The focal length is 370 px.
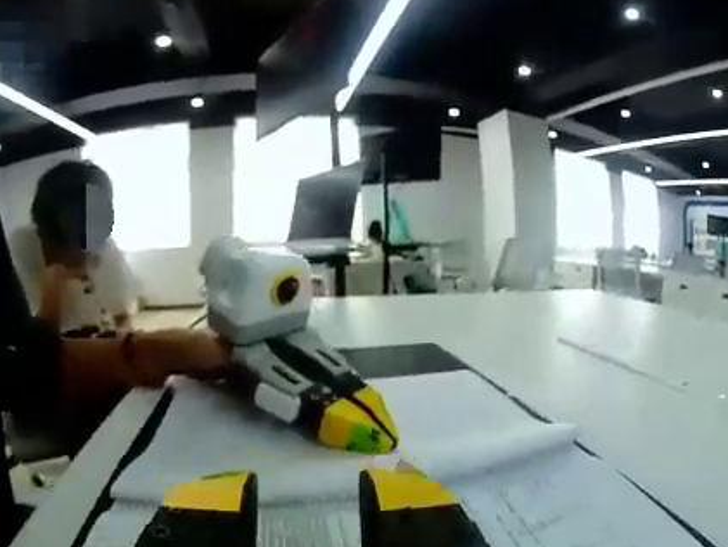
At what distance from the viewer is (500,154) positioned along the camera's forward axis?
4.38 metres

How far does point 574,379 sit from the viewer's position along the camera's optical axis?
0.34 m

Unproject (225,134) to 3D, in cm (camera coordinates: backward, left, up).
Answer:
(-433.8, 176.1, 188.2)

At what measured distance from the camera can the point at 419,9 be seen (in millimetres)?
2559

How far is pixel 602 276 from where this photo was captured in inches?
105.62

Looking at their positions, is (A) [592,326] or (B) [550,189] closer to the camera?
(A) [592,326]

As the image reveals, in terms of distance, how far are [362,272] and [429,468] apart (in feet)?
6.69

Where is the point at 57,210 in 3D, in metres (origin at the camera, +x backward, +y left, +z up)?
(-0.617, 0.696, 0.166)

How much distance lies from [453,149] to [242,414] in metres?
5.21

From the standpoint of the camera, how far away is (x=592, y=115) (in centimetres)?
414.1

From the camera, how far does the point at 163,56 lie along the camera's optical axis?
2808mm

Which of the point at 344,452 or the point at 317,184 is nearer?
the point at 344,452

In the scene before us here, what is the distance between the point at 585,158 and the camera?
4.93m

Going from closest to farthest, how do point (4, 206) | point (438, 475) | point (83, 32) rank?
1. point (438, 475)
2. point (83, 32)
3. point (4, 206)

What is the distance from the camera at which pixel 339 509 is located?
0.16m

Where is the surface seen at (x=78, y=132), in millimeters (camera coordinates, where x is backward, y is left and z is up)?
(-3424, 3602, 1970)

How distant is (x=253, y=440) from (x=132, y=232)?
16.025 ft

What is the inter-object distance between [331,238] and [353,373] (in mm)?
770

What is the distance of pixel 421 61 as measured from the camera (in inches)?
137.51

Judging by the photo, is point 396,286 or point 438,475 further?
point 396,286

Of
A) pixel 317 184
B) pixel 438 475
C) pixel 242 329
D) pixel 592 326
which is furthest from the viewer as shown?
pixel 317 184

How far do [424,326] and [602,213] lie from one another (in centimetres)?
597.3

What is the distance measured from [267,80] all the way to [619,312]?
132.2 cm
